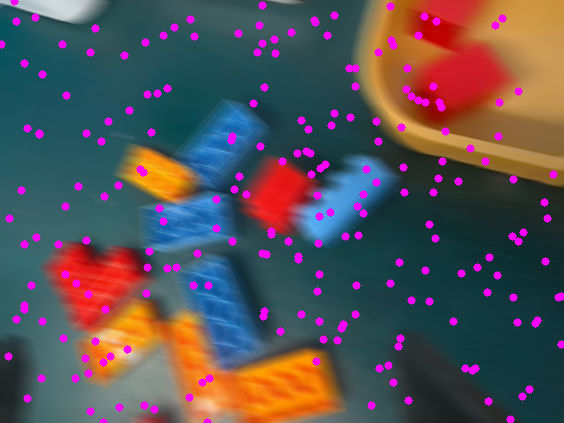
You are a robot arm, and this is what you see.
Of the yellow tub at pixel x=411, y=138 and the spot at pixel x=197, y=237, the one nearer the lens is the yellow tub at pixel x=411, y=138.
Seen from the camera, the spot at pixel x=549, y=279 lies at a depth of 0.267 metres.
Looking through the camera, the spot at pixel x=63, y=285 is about 0.298 metres away.
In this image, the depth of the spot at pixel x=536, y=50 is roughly 0.287 metres.
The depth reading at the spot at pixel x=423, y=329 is 0.271 metres.
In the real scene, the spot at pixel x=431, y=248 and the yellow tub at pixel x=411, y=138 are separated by 0.072 metres, point to point.
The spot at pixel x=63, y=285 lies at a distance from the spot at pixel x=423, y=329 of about 0.277 metres.
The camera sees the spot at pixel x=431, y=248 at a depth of 0.278 metres.
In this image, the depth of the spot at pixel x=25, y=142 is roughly 0.355 metres.
